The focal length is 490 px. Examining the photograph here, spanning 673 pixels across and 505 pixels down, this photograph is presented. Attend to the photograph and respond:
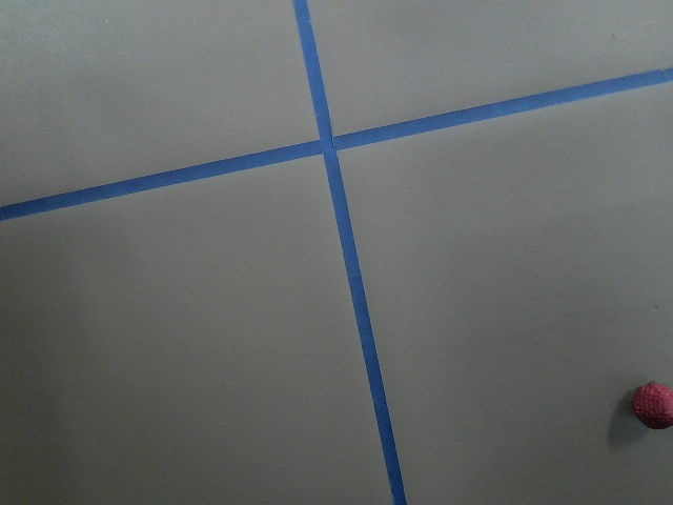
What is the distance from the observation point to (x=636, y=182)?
338 millimetres

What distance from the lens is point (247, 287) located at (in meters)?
0.35

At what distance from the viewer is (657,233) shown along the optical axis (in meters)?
0.34

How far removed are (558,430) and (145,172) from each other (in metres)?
0.35

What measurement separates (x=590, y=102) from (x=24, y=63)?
15.47 inches

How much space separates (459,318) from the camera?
1.147ft

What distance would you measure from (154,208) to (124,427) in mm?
164

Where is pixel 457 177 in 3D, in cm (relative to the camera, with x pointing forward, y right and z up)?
(34.0, 8.4, 5.4)

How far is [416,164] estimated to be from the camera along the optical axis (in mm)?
340

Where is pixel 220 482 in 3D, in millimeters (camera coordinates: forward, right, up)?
(365, -87, -169)

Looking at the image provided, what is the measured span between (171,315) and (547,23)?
13.00 inches

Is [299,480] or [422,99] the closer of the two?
[422,99]

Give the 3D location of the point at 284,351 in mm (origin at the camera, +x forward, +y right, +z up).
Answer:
(355, -38, -70)

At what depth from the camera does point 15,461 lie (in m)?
0.37

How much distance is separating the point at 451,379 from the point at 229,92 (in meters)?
0.26

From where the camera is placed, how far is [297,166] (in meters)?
0.34

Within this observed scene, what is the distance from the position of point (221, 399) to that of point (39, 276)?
0.16 metres

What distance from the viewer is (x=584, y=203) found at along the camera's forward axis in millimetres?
340

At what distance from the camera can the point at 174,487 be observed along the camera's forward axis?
0.37 metres

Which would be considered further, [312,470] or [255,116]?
[312,470]
